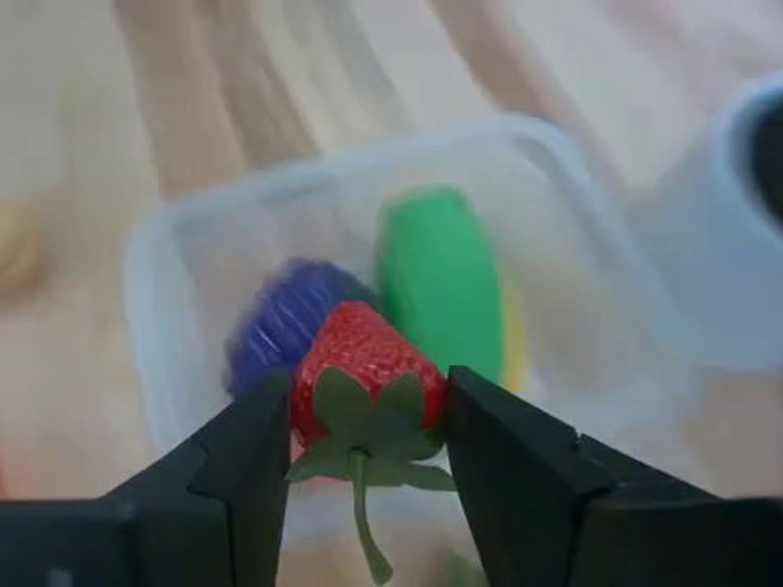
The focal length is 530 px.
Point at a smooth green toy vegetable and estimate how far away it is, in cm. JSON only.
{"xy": [436, 261], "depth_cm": 19.2}
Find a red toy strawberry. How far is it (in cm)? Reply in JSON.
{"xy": [367, 401], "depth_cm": 9.7}
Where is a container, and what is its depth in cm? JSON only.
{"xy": [606, 377], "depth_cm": 22.0}
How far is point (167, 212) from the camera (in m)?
0.253
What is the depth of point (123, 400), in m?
0.217
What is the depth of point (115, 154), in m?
0.268
